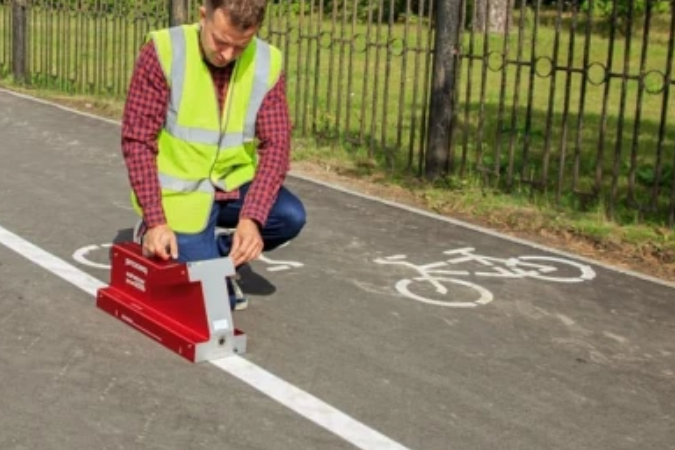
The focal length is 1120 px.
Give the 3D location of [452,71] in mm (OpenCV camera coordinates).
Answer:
(970, -1298, 9431)

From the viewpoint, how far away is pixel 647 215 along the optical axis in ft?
29.2

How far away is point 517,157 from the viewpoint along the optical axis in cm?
1221

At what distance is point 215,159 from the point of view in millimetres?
5362

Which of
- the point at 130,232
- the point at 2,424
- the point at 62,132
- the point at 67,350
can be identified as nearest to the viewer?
the point at 2,424

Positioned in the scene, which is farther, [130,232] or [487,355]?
[130,232]

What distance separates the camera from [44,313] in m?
5.54

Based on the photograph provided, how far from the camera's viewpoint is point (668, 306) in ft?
21.5

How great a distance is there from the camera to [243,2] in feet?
15.6

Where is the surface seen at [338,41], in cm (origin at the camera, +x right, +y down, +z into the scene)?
(1, -175, 1057)

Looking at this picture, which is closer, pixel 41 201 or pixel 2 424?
pixel 2 424

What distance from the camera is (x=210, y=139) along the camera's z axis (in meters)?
5.30

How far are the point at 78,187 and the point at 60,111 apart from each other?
14.8ft

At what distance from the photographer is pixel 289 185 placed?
373 inches

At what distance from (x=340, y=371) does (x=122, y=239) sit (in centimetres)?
260

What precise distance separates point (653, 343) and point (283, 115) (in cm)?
223

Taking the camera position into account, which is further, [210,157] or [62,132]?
[62,132]

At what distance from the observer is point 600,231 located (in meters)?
8.23

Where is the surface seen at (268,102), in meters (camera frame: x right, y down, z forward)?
(-0.34, -0.59, 5.37)

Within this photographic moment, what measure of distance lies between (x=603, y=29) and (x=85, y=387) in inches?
1092

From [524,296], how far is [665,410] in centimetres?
171

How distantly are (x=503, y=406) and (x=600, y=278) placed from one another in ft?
8.31

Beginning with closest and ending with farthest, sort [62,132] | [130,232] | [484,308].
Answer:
[484,308] → [130,232] → [62,132]
